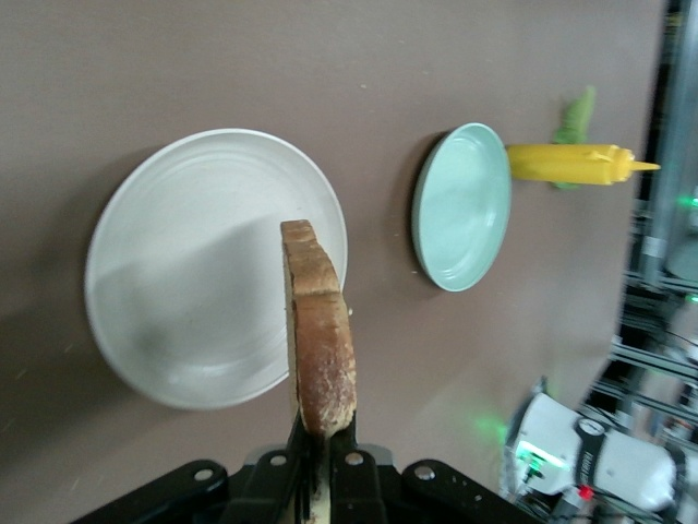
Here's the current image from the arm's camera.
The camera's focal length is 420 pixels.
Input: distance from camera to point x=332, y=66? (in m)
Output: 0.351 m.
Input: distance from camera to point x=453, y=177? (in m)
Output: 0.497 m.
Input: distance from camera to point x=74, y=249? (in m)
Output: 0.245 m.
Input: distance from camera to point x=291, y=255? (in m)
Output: 0.174 m.
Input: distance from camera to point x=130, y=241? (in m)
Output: 0.249 m.
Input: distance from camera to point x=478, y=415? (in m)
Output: 0.706 m.
